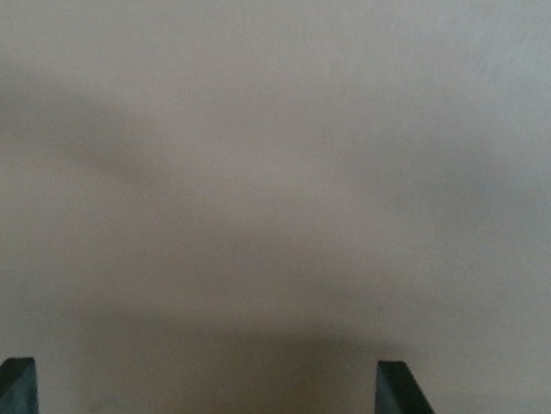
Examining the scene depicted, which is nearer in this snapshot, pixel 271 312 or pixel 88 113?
pixel 88 113

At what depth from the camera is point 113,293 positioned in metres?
0.330

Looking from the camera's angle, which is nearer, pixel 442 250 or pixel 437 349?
pixel 442 250

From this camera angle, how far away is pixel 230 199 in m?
0.316

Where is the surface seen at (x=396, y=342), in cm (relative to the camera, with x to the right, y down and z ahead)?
(7.6, 8.4, 37.1)

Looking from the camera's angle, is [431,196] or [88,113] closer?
[88,113]

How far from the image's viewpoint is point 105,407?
362mm

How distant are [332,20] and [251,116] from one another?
2.50 inches

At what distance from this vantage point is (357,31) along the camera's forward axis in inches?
11.35

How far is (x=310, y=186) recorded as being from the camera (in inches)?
12.58

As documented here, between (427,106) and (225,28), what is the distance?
11.5cm

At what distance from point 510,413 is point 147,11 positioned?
13.90 inches

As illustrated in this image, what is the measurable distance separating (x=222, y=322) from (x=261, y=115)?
0.425 feet

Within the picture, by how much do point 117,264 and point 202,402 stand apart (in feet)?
0.368

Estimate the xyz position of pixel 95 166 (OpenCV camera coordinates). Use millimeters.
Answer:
(-95, -21, 298)

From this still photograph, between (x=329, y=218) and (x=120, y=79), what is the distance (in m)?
0.138

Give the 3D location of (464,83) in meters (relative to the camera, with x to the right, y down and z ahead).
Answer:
(0.100, -0.066, 0.307)

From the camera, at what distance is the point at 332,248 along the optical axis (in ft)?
1.108

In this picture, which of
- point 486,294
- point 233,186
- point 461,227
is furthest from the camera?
point 486,294

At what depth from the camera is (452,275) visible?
356 millimetres

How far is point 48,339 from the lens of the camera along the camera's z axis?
0.337 m

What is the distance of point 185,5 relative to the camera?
271mm

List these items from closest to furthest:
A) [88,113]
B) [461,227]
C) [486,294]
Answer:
[88,113]
[461,227]
[486,294]
